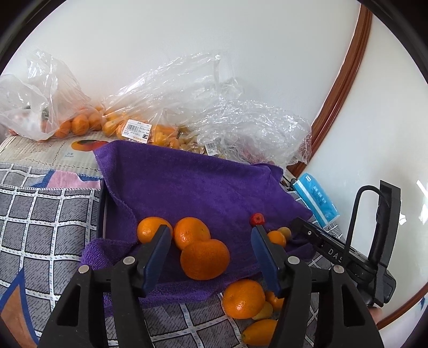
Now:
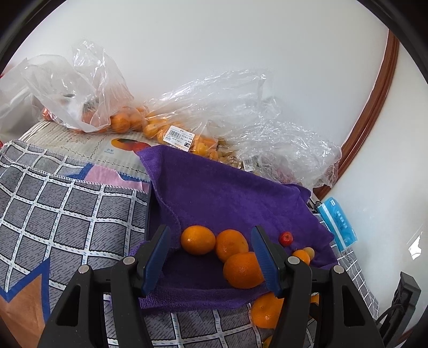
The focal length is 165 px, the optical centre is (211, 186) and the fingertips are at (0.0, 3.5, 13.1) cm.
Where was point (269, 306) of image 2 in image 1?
[238, 295]
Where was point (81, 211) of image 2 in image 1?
[45, 217]
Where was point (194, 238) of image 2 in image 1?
[148, 229]
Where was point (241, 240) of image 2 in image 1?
[200, 227]
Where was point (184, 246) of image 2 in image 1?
[141, 239]
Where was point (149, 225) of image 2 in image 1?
[105, 222]
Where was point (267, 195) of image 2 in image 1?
[234, 177]
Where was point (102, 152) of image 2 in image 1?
[63, 157]
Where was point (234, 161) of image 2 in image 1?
[195, 146]
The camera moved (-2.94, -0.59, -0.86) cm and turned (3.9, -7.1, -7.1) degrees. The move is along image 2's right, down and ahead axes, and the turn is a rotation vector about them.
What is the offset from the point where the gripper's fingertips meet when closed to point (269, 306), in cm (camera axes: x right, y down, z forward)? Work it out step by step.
Same point in image 1: (238, 295)
Lens distortion: too large to triangulate
Depth ≈ 12.0 cm
Right of the camera ≈ 5.6 cm
Down from the camera ≈ 11.5 cm
Offset = (right, down, depth) - fingertips = (5.6, 11.5, 12.0) - (0.0, 3.5, 13.1) = (5.6, 8.0, -1.1) cm
If I closed now, would that point be between the fingertips? no
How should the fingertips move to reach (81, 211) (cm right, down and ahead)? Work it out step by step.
Same point in image 1: (45, 217)
Lens distortion: too large to triangulate
Depth ≈ 13.3 cm
Right of the camera ≈ -13.7 cm
Down from the camera ≈ 2.6 cm
Offset = (right, down, depth) - fingertips = (-13.7, 2.6, 13.3) - (0.0, 3.5, 13.1) = (-13.7, -0.9, 0.2) cm
If I closed now, would that point be between the fingertips? no
